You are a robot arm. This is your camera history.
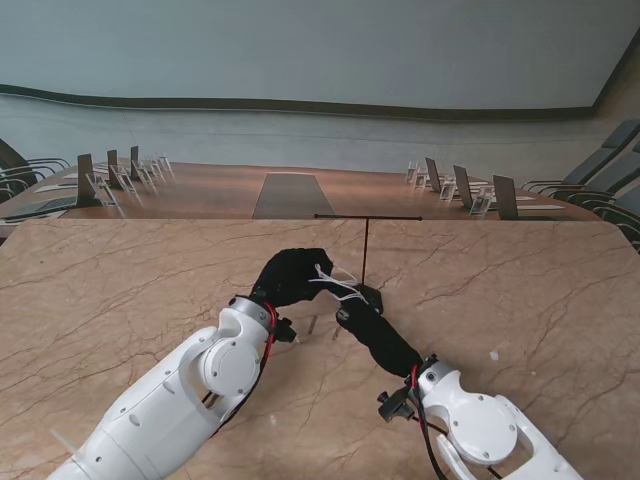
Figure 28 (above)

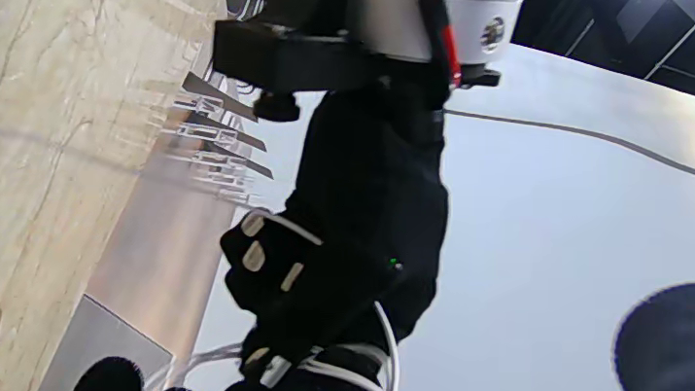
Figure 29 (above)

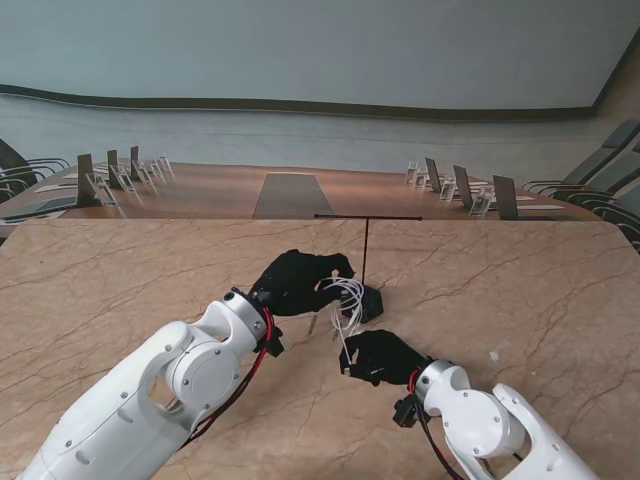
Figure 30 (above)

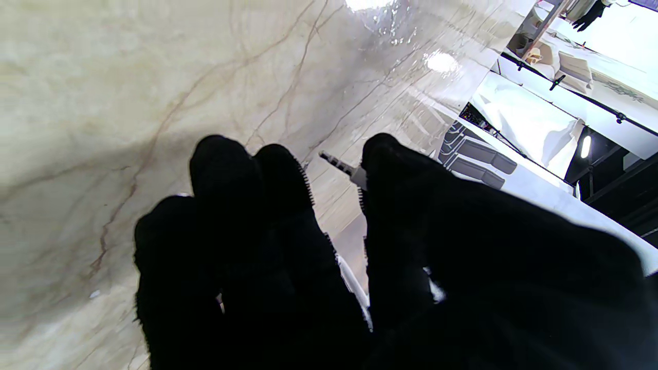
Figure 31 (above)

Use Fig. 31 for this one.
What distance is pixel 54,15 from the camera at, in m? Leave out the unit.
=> 0.074
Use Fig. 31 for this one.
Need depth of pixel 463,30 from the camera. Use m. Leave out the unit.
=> 0.365
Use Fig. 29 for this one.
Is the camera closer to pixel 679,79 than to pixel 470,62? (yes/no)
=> No
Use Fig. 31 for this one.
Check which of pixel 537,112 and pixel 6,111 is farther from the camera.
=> pixel 537,112
